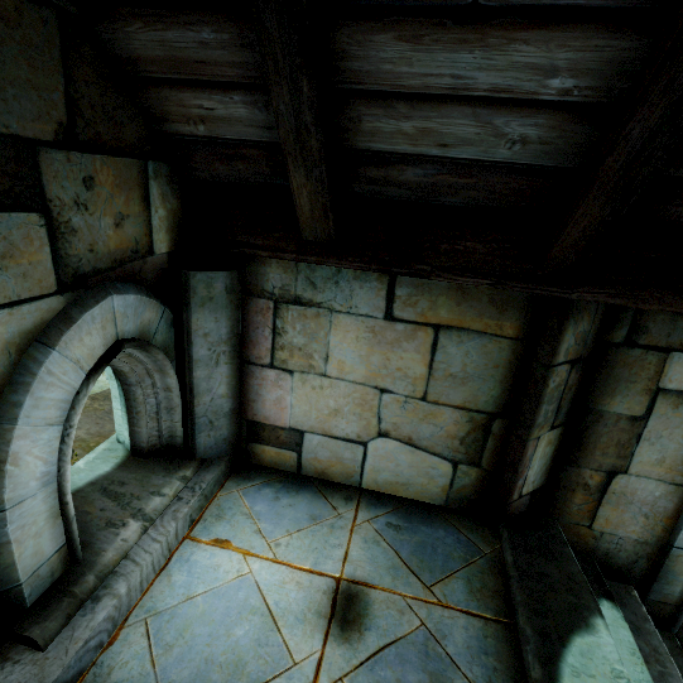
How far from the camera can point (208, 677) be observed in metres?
1.61

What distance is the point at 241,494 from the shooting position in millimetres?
2574

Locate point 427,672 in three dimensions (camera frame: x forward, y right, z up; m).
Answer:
(1.71, 0.36, -1.41)

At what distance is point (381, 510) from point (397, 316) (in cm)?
125

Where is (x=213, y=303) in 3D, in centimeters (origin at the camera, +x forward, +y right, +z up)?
(228, -72, 21)

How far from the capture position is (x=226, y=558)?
213cm

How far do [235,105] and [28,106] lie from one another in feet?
2.39

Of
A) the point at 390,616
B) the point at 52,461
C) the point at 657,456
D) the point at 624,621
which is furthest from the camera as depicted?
the point at 657,456

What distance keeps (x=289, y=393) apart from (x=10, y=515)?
148 centimetres

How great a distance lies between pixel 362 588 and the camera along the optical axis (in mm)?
2043

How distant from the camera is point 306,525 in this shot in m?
2.39

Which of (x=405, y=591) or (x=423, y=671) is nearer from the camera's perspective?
(x=423, y=671)

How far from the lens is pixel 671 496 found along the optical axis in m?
2.59

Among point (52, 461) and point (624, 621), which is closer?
point (52, 461)

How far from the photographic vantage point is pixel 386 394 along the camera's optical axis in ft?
8.13

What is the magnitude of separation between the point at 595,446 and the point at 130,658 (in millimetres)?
2729

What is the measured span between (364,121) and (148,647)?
2.37m

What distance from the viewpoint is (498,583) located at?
84.7 inches

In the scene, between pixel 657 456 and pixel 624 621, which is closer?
pixel 624 621

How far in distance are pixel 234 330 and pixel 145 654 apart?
1.57 metres

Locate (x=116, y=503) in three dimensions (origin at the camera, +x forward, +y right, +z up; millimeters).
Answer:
(2163, -1218, -877)

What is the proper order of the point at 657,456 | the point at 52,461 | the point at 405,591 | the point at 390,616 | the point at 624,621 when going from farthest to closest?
1. the point at 657,456
2. the point at 624,621
3. the point at 405,591
4. the point at 390,616
5. the point at 52,461

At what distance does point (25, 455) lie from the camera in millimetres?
1492
